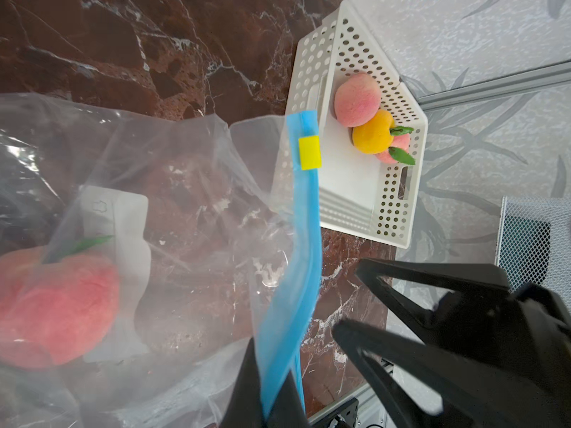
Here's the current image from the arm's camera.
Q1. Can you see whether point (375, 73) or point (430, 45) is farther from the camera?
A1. Point (430, 45) is the more distant one.

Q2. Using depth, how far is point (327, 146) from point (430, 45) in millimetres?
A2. 376 millimetres or so.

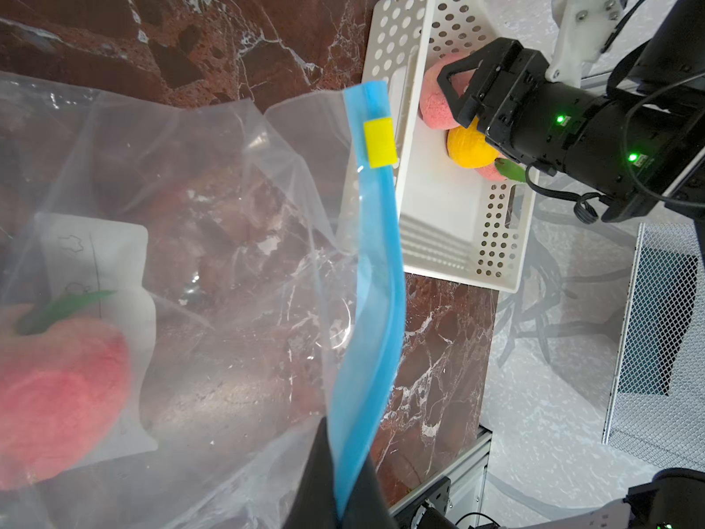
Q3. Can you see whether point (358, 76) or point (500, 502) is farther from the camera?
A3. Point (500, 502) is the more distant one.

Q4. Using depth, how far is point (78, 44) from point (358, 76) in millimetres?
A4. 224 millimetres or so.

